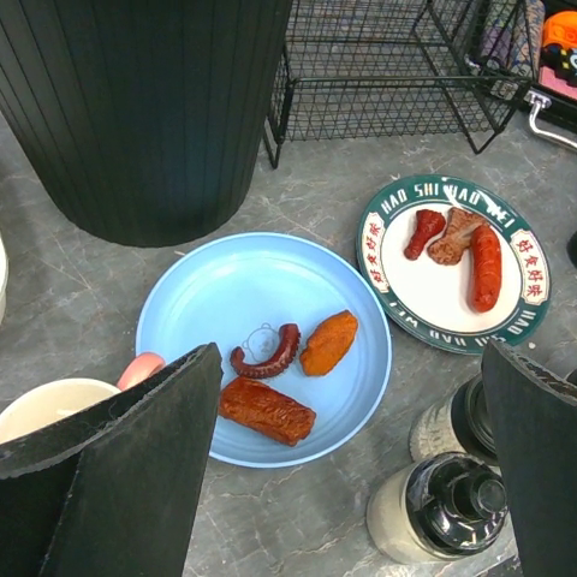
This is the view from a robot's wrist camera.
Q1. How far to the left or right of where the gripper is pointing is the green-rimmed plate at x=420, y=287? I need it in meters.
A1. right: 0.060 meters

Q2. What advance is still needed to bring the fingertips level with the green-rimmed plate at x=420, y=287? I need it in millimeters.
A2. 236 millimeters

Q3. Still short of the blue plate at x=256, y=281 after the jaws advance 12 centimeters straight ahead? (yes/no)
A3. yes

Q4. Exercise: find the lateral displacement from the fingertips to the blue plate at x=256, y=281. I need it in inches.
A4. left: 3.4 inches

